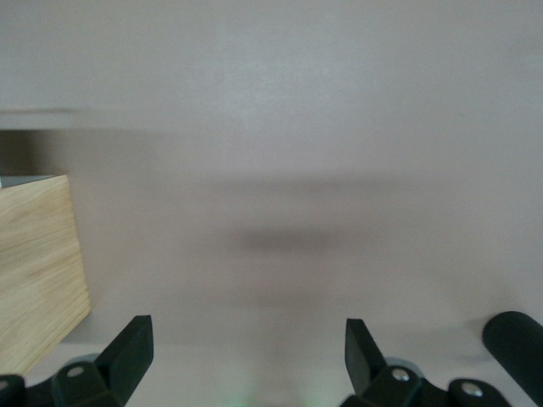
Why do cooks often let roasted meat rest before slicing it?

Resting helps the meat keep more of its juices when it is cut.

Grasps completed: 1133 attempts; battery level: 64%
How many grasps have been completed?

The count of completed grasps is 1133 attempts.

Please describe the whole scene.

A smooth, pale grey surface with soft, blurry reflections fills most of the view. Part of a light wood-grained object comes in from the left, and black gripper parts with visible screws reach in from the bottom. A rounded black object also shows at the lower right.

Is the surface at <53, 196> nearer to the point the photo was taken from than the surface at <401, 380>? (Y/N)

N.

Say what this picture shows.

It shows two black gripper fingers in front of a plain, shiny pale grey surface, with a light wooden object at the left edge.

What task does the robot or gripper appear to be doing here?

No clear task can be made out, as the gripper is open with nothing held between its fingers.

what's the real distance the spot at <38, 270> to the surface at <53, 196>

Close to 117mm.

